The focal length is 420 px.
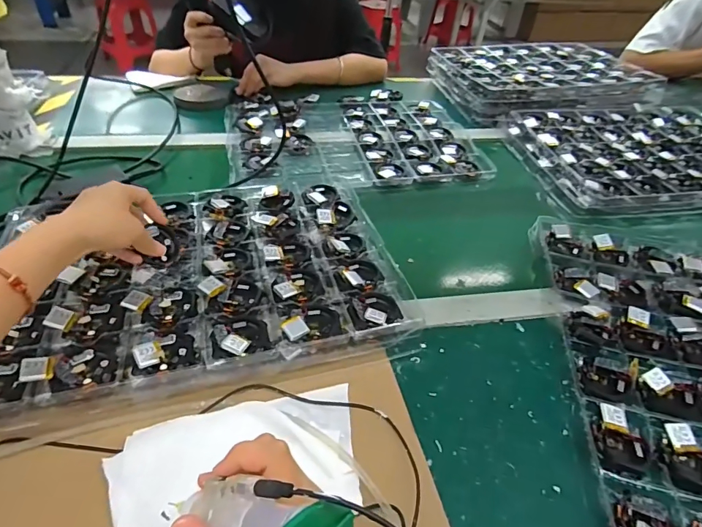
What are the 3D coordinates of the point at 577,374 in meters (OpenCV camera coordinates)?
(0.224, 0.109, 0.428)

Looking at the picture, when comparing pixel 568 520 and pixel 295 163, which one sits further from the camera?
pixel 295 163

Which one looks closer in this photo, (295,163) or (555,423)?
(555,423)

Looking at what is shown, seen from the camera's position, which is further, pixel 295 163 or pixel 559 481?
pixel 295 163

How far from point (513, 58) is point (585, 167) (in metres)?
0.458

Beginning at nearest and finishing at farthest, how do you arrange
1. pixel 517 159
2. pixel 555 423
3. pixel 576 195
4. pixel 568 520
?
pixel 568 520, pixel 555 423, pixel 576 195, pixel 517 159

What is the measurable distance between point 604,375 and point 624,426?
59 mm

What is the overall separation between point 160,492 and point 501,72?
0.999m

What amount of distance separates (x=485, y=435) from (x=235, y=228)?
37.4 cm

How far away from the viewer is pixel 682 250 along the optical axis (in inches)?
22.81

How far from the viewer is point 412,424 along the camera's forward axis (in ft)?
1.280

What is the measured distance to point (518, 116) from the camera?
0.851 meters

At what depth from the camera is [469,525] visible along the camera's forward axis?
33.5 cm

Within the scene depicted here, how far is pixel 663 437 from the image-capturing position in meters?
0.385

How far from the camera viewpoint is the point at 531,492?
358mm

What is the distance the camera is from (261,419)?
0.376m

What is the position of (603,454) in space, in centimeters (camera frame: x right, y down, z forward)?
(21.5, 16.2, 37.0)

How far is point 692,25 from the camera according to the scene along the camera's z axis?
1145 mm

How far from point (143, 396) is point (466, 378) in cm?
30.6

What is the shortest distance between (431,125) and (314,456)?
685mm

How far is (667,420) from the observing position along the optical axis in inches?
15.89

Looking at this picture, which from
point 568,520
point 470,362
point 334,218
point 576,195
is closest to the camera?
point 568,520

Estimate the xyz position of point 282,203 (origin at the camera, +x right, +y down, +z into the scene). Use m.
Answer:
(-0.096, -0.084, 0.590)
